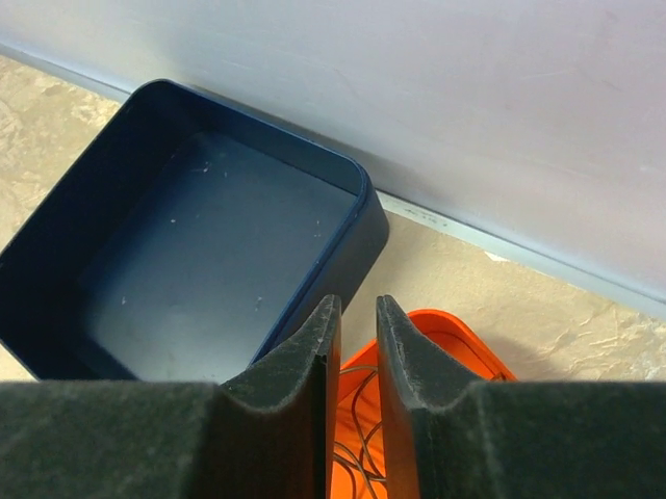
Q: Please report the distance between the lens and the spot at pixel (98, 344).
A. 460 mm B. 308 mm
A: B. 308 mm
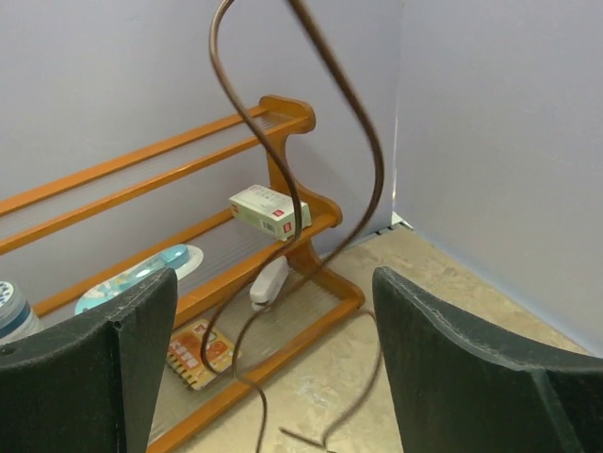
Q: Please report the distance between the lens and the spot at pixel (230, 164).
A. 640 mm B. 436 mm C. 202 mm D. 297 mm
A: A. 640 mm
